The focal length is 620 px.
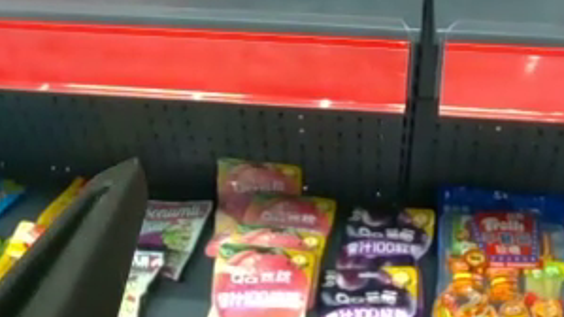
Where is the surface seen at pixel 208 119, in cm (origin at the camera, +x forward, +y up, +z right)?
(80.0, 4.6, -9.0)

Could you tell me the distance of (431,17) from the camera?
36.9 centimetres

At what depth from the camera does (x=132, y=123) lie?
0.829 m

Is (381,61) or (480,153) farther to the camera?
(480,153)

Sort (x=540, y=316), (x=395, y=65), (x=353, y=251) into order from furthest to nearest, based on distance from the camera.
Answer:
(x=353, y=251), (x=540, y=316), (x=395, y=65)

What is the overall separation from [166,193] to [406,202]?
334mm

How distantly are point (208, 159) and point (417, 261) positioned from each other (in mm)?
307

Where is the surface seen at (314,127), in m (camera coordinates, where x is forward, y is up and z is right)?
(0.767, 0.036, 0.040)

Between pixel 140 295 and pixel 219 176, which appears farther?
pixel 219 176

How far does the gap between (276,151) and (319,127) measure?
71mm

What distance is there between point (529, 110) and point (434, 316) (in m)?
0.354

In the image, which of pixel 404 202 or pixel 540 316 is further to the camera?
pixel 404 202

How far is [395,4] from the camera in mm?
373

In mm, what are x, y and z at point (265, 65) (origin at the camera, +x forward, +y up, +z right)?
(366, 53, -9)

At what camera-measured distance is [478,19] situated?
0.351 m

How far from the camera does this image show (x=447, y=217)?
73.2 centimetres

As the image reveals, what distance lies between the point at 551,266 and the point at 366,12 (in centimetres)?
44.4

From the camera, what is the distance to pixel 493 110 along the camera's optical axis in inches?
13.51

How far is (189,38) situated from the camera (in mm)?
371

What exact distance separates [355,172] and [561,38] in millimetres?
479

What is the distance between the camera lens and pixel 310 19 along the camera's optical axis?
0.361 m

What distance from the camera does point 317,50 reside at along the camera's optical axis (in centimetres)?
35.6

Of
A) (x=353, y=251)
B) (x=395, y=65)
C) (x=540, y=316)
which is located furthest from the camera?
(x=353, y=251)
